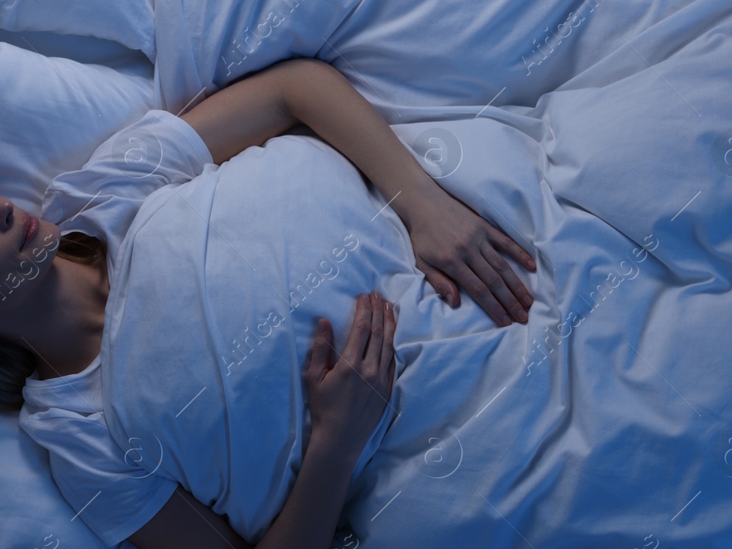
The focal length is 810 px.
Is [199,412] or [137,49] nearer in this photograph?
[199,412]

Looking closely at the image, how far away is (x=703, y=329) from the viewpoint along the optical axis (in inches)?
42.9

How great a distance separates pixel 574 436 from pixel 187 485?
21.9 inches

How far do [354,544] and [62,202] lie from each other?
2.33 feet

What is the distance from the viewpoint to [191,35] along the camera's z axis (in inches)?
54.1

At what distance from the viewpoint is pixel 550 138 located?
1.28 metres

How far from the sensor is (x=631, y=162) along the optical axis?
1.15 m

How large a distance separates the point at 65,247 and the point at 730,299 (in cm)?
100

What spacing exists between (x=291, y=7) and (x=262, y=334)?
1.90 feet

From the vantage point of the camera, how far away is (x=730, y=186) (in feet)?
3.64

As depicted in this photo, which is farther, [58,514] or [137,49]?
[137,49]

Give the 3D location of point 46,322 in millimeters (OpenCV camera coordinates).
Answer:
(-494, 73, 1202)

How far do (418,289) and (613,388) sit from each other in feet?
0.98

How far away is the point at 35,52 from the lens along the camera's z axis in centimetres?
135

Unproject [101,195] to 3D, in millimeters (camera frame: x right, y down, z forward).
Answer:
(-426, -128, 1268)

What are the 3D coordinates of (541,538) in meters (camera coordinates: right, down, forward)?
(0.23, 0.35, 1.08)

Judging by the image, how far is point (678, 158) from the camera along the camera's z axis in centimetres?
113

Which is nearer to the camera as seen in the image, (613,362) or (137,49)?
(613,362)

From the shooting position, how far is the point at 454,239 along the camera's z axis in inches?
47.9

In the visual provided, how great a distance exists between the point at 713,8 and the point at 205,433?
96cm

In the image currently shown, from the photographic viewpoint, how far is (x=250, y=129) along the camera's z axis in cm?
136
